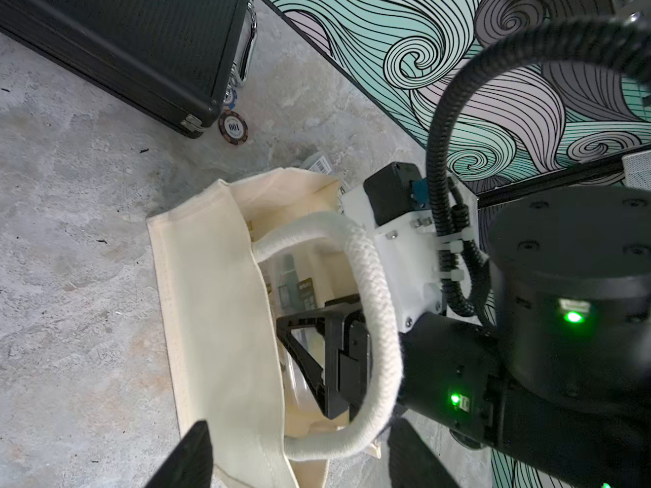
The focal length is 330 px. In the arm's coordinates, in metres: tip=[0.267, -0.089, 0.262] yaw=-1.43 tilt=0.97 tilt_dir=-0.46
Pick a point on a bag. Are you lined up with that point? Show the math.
Bag: pixel (211, 298)
Where the gripper would land, going straight down: (111, 370)
Offset right in the image ≈ 0.051 m
Offset up in the image ≈ 0.054 m
Image right, in the arm's axes = (cos(yaw), sin(yaw)) = (cos(-1.43), sin(-1.43)) = (0.140, -0.990)
Image up, in the arm's axes = (-sin(yaw), cos(yaw)) = (0.990, 0.140)
Move = offset right × image right + offset up × image up = 0.051 × (0.140, -0.990) + 0.054 × (0.990, 0.140) = (0.061, -0.043) m
New position = tip + move = (0.267, -0.089) + (0.061, -0.043) = (0.328, -0.132) m
Length of the move = √(0.061² + (-0.043)²) = 0.075 m
Lined up (within 0.02 m)? 0.075 ≥ 0.02, so no
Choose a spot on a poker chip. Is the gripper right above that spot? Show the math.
Poker chip: pixel (234, 128)
Where the gripper would land, going straight down: (111, 370)
Offset right in the image ≈ 0.102 m
Offset up in the image ≈ 0.265 m
Image right, in the arm's axes = (cos(yaw), sin(yaw)) = (cos(-1.43), sin(-1.43)) = (0.140, -0.990)
Image up, in the arm's axes = (-sin(yaw), cos(yaw)) = (0.990, 0.140)
Move = offset right × image right + offset up × image up = 0.102 × (0.140, -0.990) + 0.265 × (0.990, 0.140) = (0.277, -0.064) m
New position = tip + move = (0.267, -0.089) + (0.277, -0.064) = (0.544, -0.153) m
Length of the move = √(0.277² + (-0.064)²) = 0.284 m
Lined up (within 0.02 m)? 0.284 ≥ 0.02, so no
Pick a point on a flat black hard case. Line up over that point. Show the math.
Flat black hard case: pixel (119, 16)
Where the gripper would land, going straight down: (111, 370)
Offset right in the image ≈ -0.043 m (measured parallel to the ground, though from here the point appears right of the landing spot)
Offset up in the image ≈ 0.280 m
Image right, in the arm's axes = (cos(yaw), sin(yaw)) = (cos(-1.43), sin(-1.43)) = (0.140, -0.990)
Image up, in the arm's axes = (-sin(yaw), cos(yaw)) = (0.990, 0.140)
Move = offset right × image right + offset up × image up = -0.043 × (0.140, -0.990) + 0.280 × (0.990, 0.140) = (0.271, 0.082) m
New position = tip + move = (0.267, -0.089) + (0.271, 0.082) = (0.538, -0.007) m
Length of the move = √(0.271² + 0.082²) = 0.283 m
Lined up before moving (within 0.02 m)? 0.283 ≥ 0.02, so no
